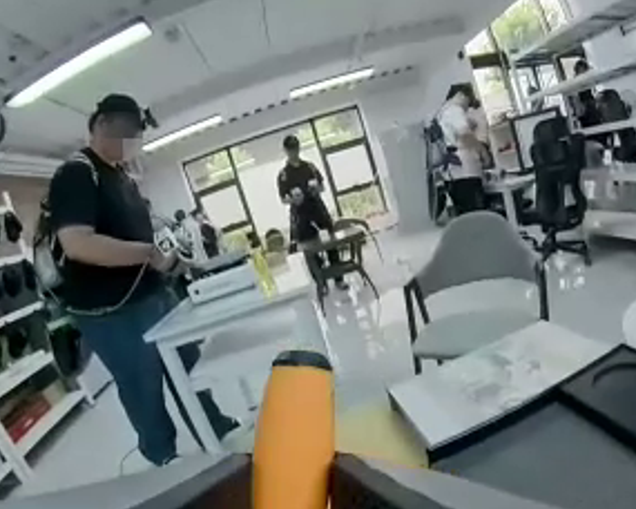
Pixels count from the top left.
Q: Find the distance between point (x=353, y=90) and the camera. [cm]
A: 487.6 cm
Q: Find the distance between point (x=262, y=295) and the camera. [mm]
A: 1106 mm
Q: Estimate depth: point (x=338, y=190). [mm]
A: 5040 mm
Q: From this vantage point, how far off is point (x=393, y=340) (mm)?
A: 2339 mm
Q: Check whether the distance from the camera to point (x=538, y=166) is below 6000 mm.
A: Yes
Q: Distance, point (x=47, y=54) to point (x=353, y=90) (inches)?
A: 154.7 in
